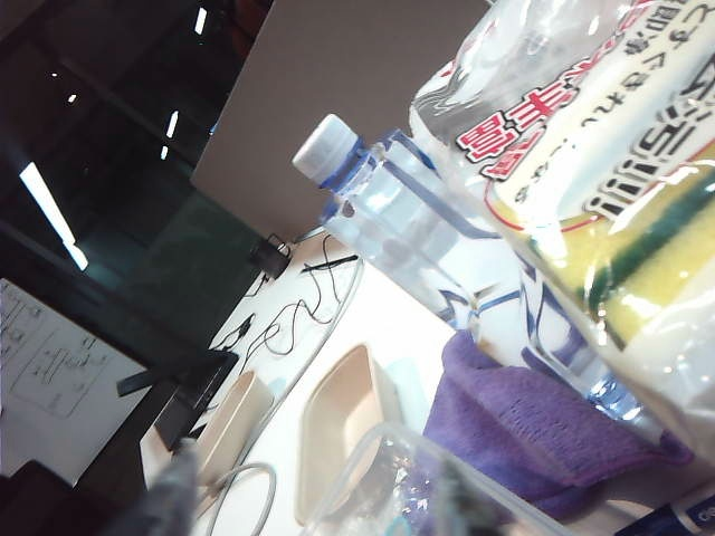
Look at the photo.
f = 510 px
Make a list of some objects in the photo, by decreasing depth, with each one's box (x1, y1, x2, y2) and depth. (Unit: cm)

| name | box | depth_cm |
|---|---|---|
| black cable | [244, 271, 333, 367] | 109.5 |
| beige plastic tray | [197, 371, 273, 486] | 76.9 |
| beige plastic tray | [295, 345, 401, 525] | 53.8 |
| purple cloth | [423, 332, 693, 517] | 24.6 |
| clear plastic water bottle | [293, 115, 512, 328] | 23.5 |
| plastic sponge package | [410, 0, 715, 461] | 14.1 |

